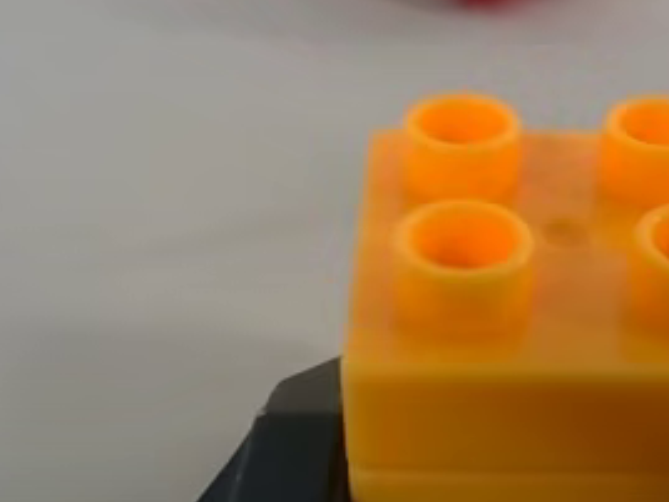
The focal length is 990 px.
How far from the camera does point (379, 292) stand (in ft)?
0.230

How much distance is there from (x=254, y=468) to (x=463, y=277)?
0.067 ft

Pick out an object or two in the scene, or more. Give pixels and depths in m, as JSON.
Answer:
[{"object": "orange-yellow cube", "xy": [568, 401], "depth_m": 0.062}]

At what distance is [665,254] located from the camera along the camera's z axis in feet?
0.225

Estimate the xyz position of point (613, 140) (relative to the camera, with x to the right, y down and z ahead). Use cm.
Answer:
(2.3, -0.9, 7.9)

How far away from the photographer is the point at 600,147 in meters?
0.081

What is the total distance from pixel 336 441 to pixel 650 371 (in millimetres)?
24

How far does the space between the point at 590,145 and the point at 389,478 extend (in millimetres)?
38

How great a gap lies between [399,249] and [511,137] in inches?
0.74

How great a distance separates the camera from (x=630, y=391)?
0.202 feet

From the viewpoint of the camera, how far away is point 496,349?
0.064 metres

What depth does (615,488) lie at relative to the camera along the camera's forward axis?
0.065 meters

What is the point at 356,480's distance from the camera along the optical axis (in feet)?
0.224

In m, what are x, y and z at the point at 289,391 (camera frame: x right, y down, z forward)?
(-0.003, 0.011, 0.080)

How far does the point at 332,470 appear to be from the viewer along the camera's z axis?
6.9 cm
